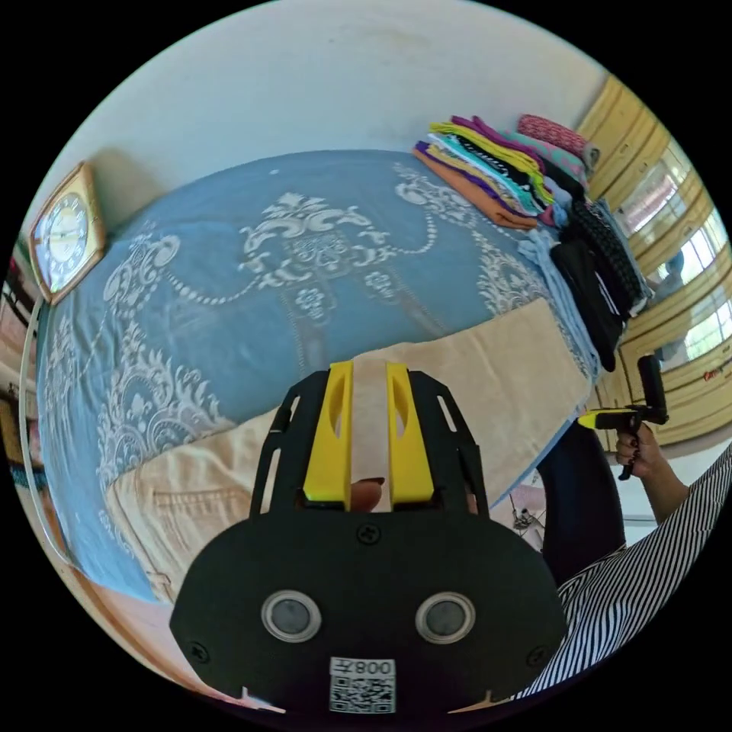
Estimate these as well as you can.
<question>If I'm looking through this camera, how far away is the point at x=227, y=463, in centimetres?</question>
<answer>26.7</answer>
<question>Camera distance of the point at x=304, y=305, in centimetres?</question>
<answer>40.8</answer>
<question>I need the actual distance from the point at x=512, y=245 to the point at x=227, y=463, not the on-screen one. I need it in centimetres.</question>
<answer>103.3</answer>
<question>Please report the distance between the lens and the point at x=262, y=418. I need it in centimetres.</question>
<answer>31.7</answer>
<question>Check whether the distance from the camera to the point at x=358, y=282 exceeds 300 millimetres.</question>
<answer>Yes</answer>
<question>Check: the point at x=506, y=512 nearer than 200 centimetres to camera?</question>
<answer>Yes</answer>
